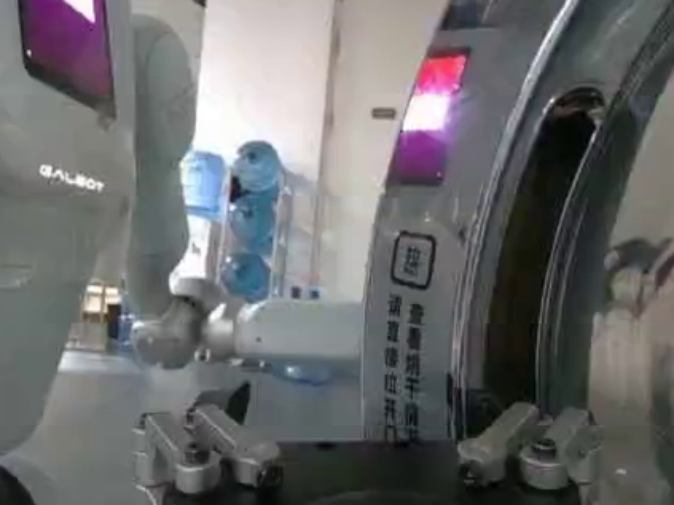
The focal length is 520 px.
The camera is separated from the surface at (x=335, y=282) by 365.8 cm.
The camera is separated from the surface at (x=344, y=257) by 365.2 cm.
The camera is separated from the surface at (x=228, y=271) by 334.0 cm.
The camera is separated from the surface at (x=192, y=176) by 334.2 cm.
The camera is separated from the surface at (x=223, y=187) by 334.2 cm.
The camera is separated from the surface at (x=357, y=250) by 365.0 cm.
